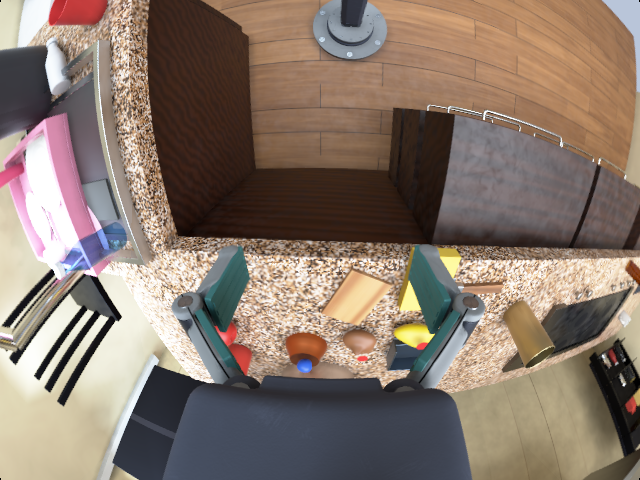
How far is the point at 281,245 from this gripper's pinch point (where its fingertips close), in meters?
0.38

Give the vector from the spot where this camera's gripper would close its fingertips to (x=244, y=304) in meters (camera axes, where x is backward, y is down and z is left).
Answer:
(-0.433, 0.149, 0.194)

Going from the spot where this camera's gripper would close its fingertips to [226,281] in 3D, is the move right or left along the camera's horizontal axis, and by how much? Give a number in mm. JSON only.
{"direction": "left", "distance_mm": 50}

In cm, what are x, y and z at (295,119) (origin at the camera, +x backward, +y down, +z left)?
(-114.5, -63.0, 12.8)

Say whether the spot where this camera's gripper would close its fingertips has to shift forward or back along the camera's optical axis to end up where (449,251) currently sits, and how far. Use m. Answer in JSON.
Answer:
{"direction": "forward", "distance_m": 0.296}

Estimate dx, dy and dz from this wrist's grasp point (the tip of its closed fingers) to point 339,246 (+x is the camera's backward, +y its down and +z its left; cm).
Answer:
(-36.9, 0.1, -3.6)

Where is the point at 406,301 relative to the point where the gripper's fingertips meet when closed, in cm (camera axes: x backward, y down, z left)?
(-34.7, 11.9, -18.1)

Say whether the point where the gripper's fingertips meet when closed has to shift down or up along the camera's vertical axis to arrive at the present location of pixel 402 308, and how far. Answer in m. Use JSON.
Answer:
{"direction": "down", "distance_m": 0.138}

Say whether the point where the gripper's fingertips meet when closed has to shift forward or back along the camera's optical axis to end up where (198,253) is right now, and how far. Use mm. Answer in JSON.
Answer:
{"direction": "forward", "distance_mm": 358}

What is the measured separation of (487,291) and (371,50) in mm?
1125

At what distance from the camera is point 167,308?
0.62 m

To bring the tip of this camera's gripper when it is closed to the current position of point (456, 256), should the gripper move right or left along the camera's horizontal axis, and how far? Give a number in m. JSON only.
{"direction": "right", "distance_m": 0.262}

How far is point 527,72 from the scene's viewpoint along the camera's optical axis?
798 mm

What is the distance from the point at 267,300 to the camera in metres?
0.55

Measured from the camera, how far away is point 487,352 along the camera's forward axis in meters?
0.66

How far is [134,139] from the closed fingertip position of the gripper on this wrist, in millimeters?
491

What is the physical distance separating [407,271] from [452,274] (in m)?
0.10

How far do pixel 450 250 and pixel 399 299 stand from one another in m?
0.16

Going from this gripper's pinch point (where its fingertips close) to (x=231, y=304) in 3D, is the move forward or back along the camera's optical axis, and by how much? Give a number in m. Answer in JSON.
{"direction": "back", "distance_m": 0.022}

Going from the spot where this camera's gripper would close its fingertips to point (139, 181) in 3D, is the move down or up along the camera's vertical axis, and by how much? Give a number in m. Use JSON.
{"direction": "up", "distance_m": 0.139}
